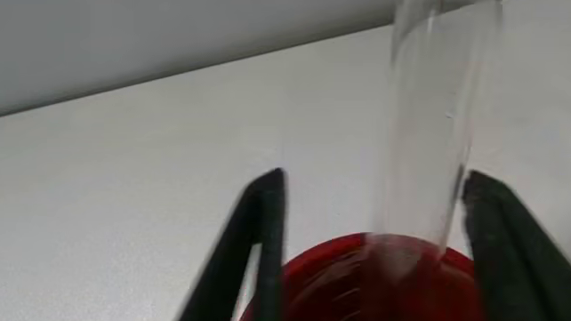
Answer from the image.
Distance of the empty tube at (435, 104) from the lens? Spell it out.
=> twenty-seven centimetres
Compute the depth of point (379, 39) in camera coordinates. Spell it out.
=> thirty centimetres
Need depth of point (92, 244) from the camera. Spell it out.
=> twenty-nine centimetres
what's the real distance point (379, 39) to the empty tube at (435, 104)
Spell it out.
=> five centimetres
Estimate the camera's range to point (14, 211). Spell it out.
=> thirty centimetres
